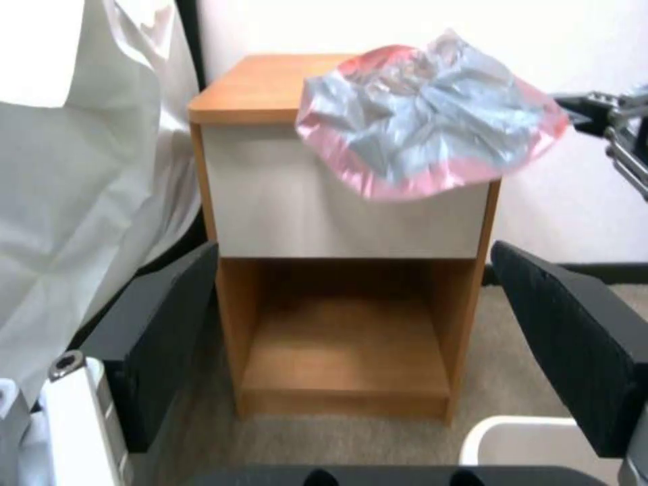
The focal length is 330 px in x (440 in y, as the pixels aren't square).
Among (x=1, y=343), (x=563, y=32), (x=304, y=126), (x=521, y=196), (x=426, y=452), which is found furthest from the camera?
(x=521, y=196)

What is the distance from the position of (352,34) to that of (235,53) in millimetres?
238

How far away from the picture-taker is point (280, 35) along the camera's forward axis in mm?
657

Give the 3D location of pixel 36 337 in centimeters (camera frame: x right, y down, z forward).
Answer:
(-18.4, 4.6, 20.8)

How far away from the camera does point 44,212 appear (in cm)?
21.3

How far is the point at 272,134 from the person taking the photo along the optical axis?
396 millimetres

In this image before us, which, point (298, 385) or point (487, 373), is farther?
point (487, 373)

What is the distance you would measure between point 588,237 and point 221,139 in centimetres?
89.0

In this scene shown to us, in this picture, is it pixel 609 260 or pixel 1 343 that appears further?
pixel 609 260

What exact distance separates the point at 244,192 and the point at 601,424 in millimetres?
399

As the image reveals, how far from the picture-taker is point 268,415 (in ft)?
2.000

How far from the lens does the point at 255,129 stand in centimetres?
39.4

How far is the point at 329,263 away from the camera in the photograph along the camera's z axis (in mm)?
800

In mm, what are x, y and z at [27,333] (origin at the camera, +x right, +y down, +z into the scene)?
(-186, 44, 204)

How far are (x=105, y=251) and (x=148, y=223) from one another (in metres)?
0.148

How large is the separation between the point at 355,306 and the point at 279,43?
0.435 metres

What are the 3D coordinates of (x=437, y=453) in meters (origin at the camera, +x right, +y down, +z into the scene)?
(0.196, 0.274, 0.557)

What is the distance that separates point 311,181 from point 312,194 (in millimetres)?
13

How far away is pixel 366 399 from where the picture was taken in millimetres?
586

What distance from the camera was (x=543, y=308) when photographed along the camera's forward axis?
9.0 centimetres

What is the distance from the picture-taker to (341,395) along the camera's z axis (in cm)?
57.5

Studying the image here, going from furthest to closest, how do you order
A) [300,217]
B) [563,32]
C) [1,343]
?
1. [563,32]
2. [300,217]
3. [1,343]
